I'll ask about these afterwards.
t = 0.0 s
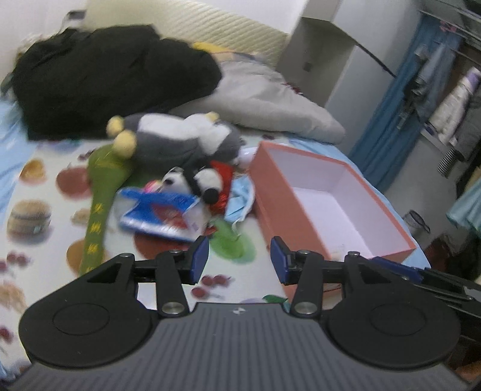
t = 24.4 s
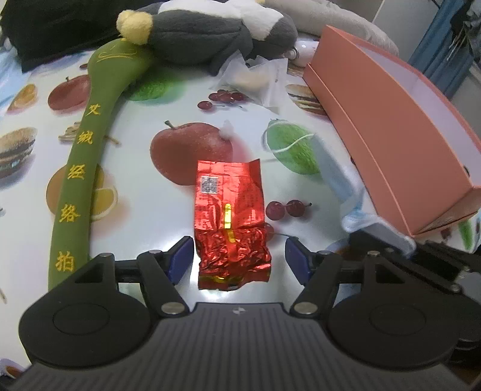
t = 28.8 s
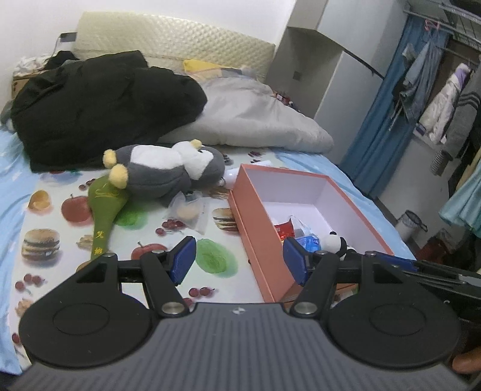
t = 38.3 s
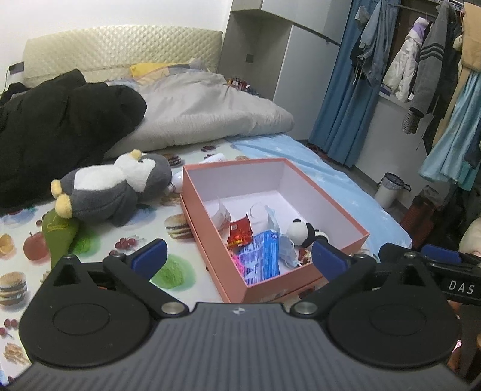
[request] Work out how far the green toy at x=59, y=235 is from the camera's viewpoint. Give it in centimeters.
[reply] 34.9 cm.
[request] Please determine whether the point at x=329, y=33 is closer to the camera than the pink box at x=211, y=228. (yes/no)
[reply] No.
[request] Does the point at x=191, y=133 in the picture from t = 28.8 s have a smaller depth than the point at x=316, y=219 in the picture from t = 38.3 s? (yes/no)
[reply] No.
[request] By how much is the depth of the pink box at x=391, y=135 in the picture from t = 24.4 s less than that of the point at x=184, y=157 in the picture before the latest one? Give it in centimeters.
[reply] 34.7 cm.
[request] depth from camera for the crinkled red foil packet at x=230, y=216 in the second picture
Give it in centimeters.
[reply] 16.7 cm.
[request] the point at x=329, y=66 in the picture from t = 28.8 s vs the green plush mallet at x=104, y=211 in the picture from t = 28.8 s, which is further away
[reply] The point at x=329, y=66 in the picture from t = 28.8 s.
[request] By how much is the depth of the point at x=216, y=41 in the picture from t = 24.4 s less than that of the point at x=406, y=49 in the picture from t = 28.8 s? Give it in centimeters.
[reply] 102.3 cm.
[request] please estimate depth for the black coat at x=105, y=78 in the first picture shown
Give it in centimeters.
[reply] 45.2 cm.
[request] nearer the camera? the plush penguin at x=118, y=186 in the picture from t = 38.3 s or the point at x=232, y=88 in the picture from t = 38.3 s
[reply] The plush penguin at x=118, y=186 in the picture from t = 38.3 s.
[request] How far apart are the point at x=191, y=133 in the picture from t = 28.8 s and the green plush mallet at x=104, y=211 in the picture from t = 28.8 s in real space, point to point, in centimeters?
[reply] 40.8 cm.
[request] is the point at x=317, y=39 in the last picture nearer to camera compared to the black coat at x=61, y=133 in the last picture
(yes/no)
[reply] No.
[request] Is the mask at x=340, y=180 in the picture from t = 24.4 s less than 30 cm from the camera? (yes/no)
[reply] Yes.
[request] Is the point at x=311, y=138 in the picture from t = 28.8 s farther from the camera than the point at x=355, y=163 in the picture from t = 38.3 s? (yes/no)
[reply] No.
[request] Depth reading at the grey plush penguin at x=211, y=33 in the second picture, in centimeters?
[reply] 24.8 cm.
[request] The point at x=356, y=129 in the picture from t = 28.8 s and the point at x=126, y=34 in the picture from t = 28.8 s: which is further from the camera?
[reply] The point at x=356, y=129 in the picture from t = 28.8 s.
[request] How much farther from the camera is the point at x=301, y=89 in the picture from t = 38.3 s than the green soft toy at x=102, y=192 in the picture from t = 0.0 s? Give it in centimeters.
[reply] 171.0 cm.
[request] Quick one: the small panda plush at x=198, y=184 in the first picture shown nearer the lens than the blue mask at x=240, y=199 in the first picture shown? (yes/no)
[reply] Yes.
